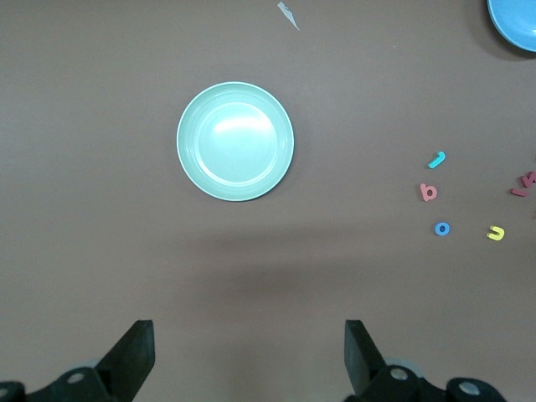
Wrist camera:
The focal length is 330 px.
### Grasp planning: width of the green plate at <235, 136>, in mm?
Approx. 195 mm.

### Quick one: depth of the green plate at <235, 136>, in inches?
Approx. 22.1 in.

